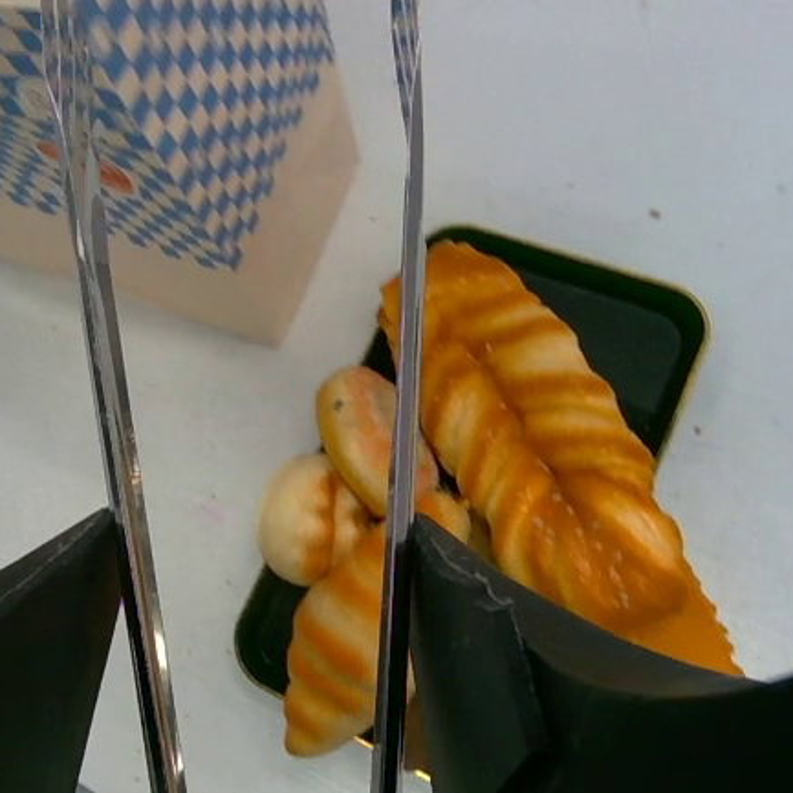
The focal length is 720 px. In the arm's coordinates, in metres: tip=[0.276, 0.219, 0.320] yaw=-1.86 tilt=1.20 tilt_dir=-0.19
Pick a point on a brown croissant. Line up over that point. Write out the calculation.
Brown croissant: pixel (521, 420)
Spot straight below the gripper: (410, 623)
Gap right in the picture: about 0.068 m
Gap up in the picture: about 0.097 m
Picture right, in the arm's axes = (cos(yaw), sin(yaw)) = (cos(-1.86), sin(-1.86)) = (-0.285, -0.958)
Picture up, in the arm's axes = (-sin(yaw), cos(yaw)) = (0.958, -0.285)
Move = gap right * picture right + gap up * picture up = 0.068 * (-0.285, -0.958) + 0.097 * (0.958, -0.285) = (0.074, -0.093) m
Target = tip + move = (0.276, 0.219) + (0.074, -0.093) = (0.350, 0.126) m
Length of the move = sqrt(0.074^2 + (-0.093)^2) = 0.119 m
Lined up before the move (within 0.02 m)? 0.119 >= 0.02, so no
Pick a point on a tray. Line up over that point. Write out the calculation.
Tray: pixel (640, 328)
Spot straight below the gripper: (410, 623)
Gap right in the picture: about 0.147 m
Gap up in the picture: about 0.172 m
Picture right, in the arm's axes = (cos(yaw), sin(yaw)) = (cos(-1.86), sin(-1.86)) = (-0.285, -0.958)
Picture up, in the arm's axes = (-sin(yaw), cos(yaw)) = (0.958, -0.285)
Move = gap right * picture right + gap up * picture up = 0.147 * (-0.285, -0.958) + 0.172 * (0.958, -0.285) = (0.123, -0.190) m
Target = tip + move = (0.276, 0.219) + (0.123, -0.190) = (0.399, 0.029) m
Length of the move = sqrt(0.123^2 + (-0.190)^2) = 0.226 m
Lined up before the move (within 0.02 m)? 0.226 >= 0.02, so no
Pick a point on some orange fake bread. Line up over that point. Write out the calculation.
Orange fake bread: pixel (314, 521)
Spot straight below the gripper: (410, 623)
Gap right in the picture: about -0.040 m
Gap up in the picture: about 0.048 m
Picture right, in the arm's axes = (cos(yaw), sin(yaw)) = (cos(-1.86), sin(-1.86)) = (-0.285, -0.958)
Picture up, in the arm's axes = (-sin(yaw), cos(yaw)) = (0.958, -0.285)
Move = gap right * picture right + gap up * picture up = -0.040 * (-0.285, -0.958) + 0.048 * (0.958, -0.285) = (0.057, 0.025) m
Target = tip + move = (0.276, 0.219) + (0.057, 0.025) = (0.333, 0.244) m
Length of the move = sqrt(0.057^2 + 0.025^2) = 0.062 m
Lined up before the move (within 0.02 m)? 0.062 >= 0.02, so no
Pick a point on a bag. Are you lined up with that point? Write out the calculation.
Bag: pixel (224, 138)
Spot straight below the gripper: (410, 623)
Gap right in the picture: about -0.062 m
Gap up in the picture: about 0.215 m
Picture right, in the arm's axes = (cos(yaw), sin(yaw)) = (cos(-1.86), sin(-1.86)) = (-0.285, -0.958)
Picture up, in the arm's axes = (-sin(yaw), cos(yaw)) = (0.958, -0.285)
Move = gap right * picture right + gap up * picture up = -0.062 * (-0.285, -0.958) + 0.215 * (0.958, -0.285) = (0.224, -0.002) m
Target = tip + move = (0.276, 0.219) + (0.224, -0.002) = (0.500, 0.217) m
Length of the move = sqrt(0.224^2 + (-0.002)^2) = 0.224 m
Lined up (within 0.02 m)? 0.224 >= 0.02, so no
